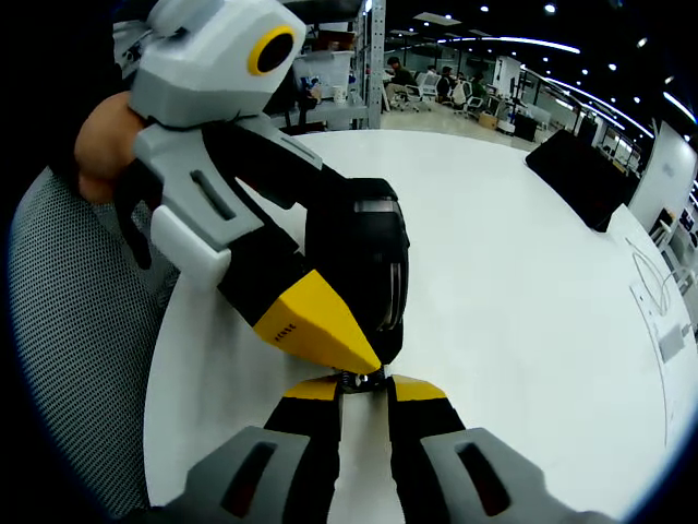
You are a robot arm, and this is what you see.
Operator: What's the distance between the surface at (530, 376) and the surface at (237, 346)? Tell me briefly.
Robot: ~205 mm
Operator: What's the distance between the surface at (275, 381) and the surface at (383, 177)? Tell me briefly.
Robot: ~250 mm
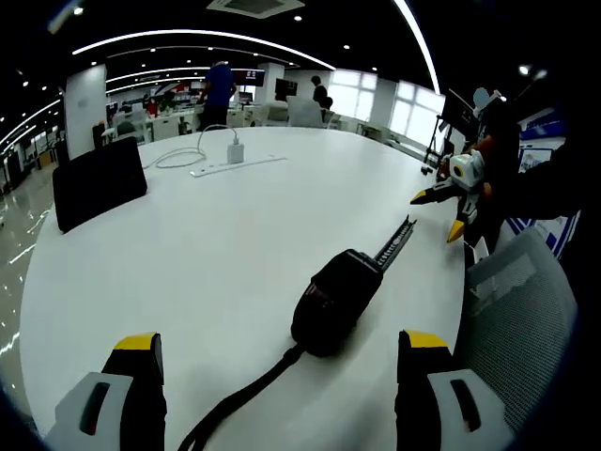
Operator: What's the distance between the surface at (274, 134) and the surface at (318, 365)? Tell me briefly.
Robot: ~1004 mm
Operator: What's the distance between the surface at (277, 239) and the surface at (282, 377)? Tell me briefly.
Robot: ~185 mm
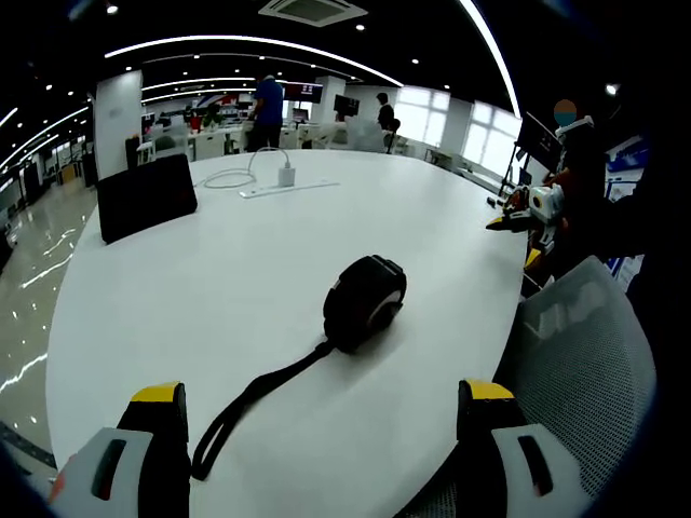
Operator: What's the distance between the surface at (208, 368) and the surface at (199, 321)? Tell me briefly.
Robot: ~63 mm
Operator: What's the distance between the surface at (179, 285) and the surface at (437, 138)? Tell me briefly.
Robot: ~6193 mm
